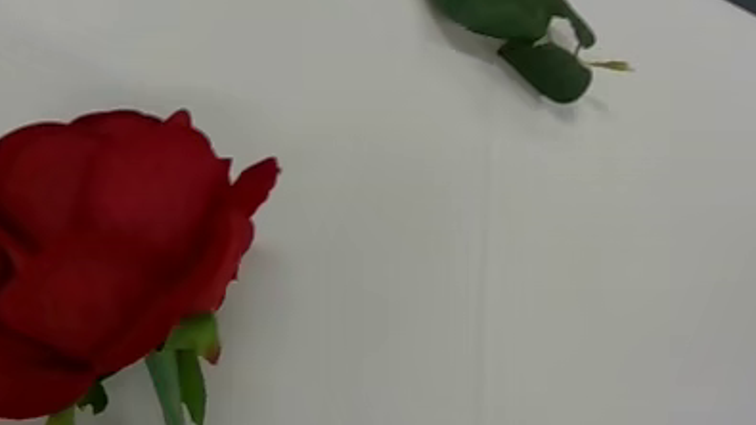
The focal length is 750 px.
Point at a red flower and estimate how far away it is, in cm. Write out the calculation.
Pixel: (106, 255)
Edge pixels: (115, 372), (128, 112)
Apparent size = √((128 - 115)² + (372 - 112)²) = 260 px
Physical size ≈ 6.7 cm
Distance from the camera = focal length · physical size / apparent size = 750 · 6.7 / 260 = 19.3 cm
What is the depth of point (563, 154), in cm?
35.5
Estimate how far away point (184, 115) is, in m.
0.21
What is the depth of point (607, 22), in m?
0.41
